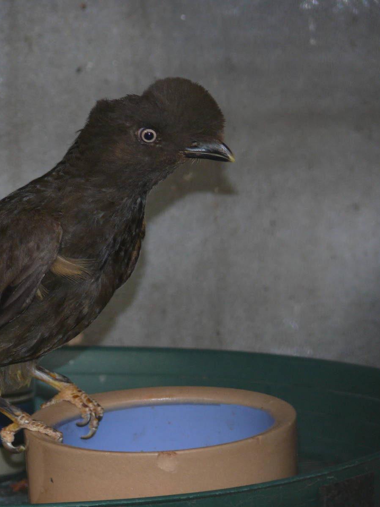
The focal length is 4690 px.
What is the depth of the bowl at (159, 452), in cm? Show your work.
Edge pixels: (26, 452), (296, 430)
True size ≈ 15.1 cm
Size in pixels = √((296 − 26)² + (452 − 430)²) = 271 px
Depth = focal length × true size / size in pixels = 4690 × 15.1 / 271 = 261.3 cm
